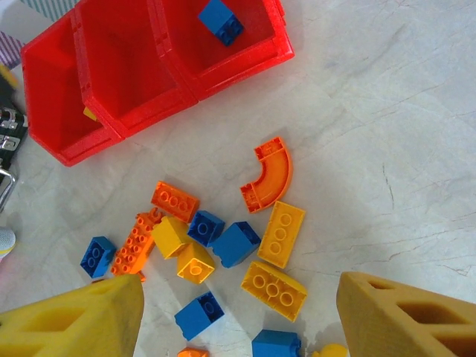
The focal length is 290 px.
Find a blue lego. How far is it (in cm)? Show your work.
Pixel: (204, 310)
Opposite edges: (180, 328), (216, 301)
Span in the image = √((216 − 180)² + (328 − 301)²) = 45 px
Actual span ≈ 4.8 cm
Distance = focal length × actual span ÷ span in the image = 290 × 4.8 ÷ 45 = 30.9 cm
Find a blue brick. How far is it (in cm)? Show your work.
Pixel: (239, 241)
Opposite edges: (220, 258), (252, 229)
Span in the image = √((252 − 220)² + (258 − 229)²) = 43 px
Actual span ≈ 4.7 cm
Distance = focal length × actual span ÷ span in the image = 290 × 4.7 ÷ 43 = 31.7 cm
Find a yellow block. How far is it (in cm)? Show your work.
Pixel: (270, 285)
Opposite edges: (248, 270), (301, 306)
Span in the image = √((301 − 248)² + (306 − 270)²) = 64 px
Actual span ≈ 6.3 cm
Distance = focal length × actual span ÷ span in the image = 290 × 6.3 ÷ 64 = 28.5 cm
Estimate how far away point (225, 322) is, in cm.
33.6
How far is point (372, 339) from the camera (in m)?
0.072
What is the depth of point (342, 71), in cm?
30.6
